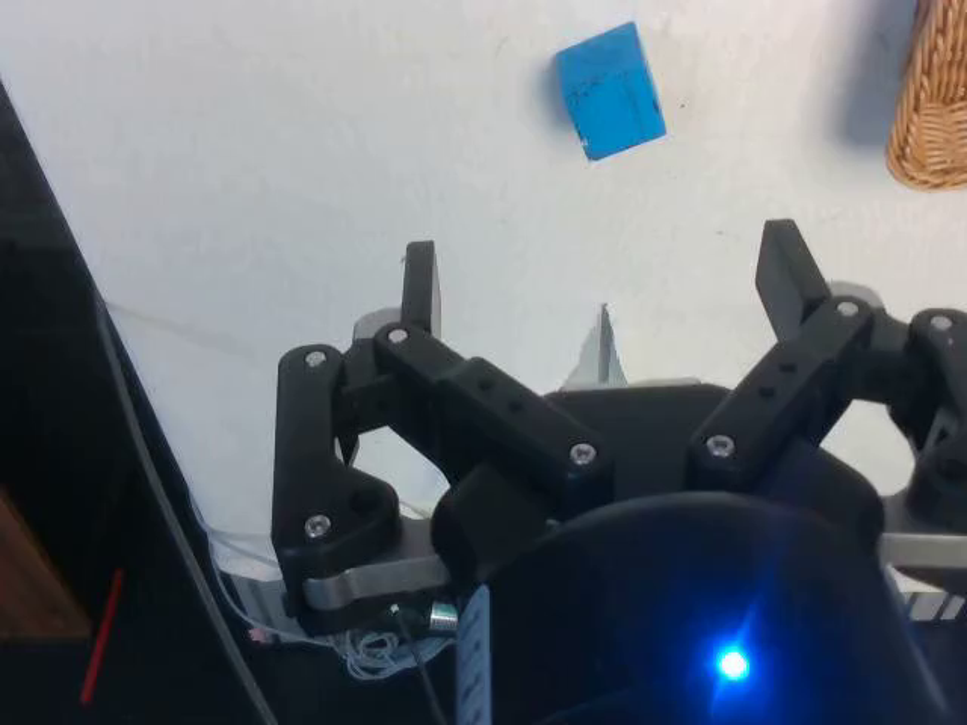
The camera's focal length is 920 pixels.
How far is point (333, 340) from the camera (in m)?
0.729
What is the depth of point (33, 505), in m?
1.911
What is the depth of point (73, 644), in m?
1.799
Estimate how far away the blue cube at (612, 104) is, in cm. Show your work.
Physical size ~ 6.8 cm
Endpoints: (591, 37), (626, 148)
Size in the image = sqrt((626 - 591)**2 + (148 - 37)**2) = 116 px
Depth = focal length * physical size / size in the image = 920 * 6.8 / 116 = 53.9 cm
